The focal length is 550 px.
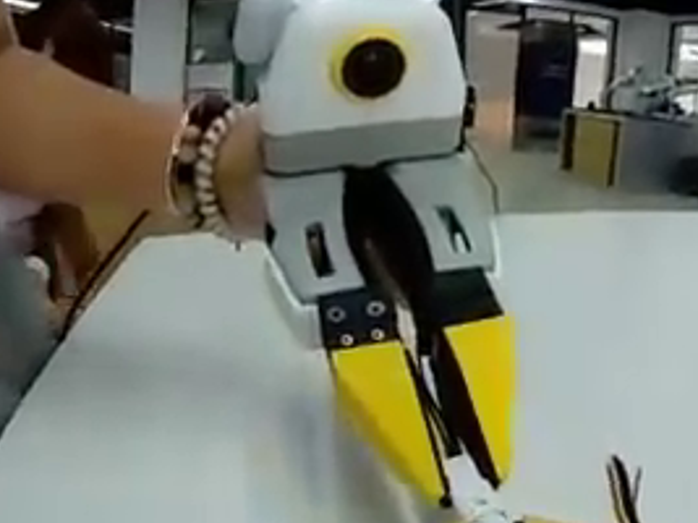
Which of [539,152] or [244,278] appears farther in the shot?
[539,152]

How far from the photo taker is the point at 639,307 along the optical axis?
0.38 m

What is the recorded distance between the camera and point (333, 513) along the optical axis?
0.21 m

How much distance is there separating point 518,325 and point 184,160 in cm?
24.3

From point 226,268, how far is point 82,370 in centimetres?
20.3

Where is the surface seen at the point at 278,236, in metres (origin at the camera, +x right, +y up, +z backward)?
(-0.024, 0.008, -0.189)

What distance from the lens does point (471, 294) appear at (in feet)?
0.55

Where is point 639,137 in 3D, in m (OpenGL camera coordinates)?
(2.500, 1.136, -4.288)

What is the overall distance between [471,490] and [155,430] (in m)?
0.19

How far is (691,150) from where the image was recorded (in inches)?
168.98

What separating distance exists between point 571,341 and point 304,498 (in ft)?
0.70

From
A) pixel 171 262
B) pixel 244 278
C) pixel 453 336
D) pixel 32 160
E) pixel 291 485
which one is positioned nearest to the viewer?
pixel 453 336

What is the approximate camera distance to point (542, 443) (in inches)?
9.37

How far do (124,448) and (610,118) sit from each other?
16.282ft

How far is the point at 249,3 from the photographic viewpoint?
0.639 ft

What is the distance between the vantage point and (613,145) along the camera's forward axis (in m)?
4.40

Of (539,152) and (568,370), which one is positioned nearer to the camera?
(568,370)

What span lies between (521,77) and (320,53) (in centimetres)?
560.8

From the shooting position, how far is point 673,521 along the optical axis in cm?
17.5

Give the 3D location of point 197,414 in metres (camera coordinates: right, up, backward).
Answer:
(-0.083, -0.078, -0.278)

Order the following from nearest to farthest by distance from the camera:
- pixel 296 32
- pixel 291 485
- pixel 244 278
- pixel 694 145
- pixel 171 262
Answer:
pixel 296 32
pixel 291 485
pixel 244 278
pixel 171 262
pixel 694 145

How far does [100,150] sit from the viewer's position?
283mm

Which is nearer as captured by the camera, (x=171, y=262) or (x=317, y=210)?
(x=317, y=210)
